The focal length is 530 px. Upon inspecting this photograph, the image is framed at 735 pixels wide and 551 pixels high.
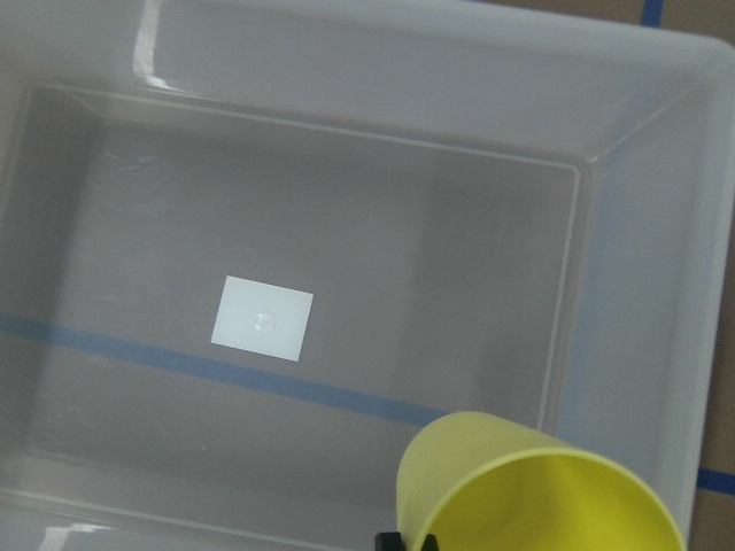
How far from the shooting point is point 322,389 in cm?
26.6

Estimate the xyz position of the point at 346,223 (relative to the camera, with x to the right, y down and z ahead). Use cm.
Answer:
(-1.1, -2.8, 27.1)

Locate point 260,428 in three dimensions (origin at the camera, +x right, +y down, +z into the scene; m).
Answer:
(-0.053, 0.074, 0.264)

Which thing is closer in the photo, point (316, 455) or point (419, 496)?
point (419, 496)

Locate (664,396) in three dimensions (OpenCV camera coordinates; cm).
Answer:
(10.1, 4.0, 18.3)

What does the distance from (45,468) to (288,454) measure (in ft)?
0.398

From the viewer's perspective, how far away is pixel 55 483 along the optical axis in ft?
0.864

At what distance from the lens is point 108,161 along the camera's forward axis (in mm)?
275

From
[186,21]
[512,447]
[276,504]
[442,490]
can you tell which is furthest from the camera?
[276,504]

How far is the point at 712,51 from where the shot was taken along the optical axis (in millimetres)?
174

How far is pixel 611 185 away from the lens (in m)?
0.259

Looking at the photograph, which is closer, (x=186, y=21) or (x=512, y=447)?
(x=512, y=447)

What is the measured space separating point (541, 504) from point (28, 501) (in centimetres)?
24.2

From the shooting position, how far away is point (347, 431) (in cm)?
26.4

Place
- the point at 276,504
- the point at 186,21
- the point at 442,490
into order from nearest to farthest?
the point at 442,490 < the point at 186,21 < the point at 276,504

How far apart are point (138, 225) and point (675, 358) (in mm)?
245

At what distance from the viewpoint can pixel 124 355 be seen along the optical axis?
0.268 metres

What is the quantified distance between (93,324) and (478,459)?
200mm

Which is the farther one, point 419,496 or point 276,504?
point 276,504

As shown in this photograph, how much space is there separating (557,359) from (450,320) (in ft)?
0.184

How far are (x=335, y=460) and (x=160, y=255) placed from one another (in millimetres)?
136

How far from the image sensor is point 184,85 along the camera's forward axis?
0.273 m

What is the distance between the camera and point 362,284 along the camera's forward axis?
0.269 meters
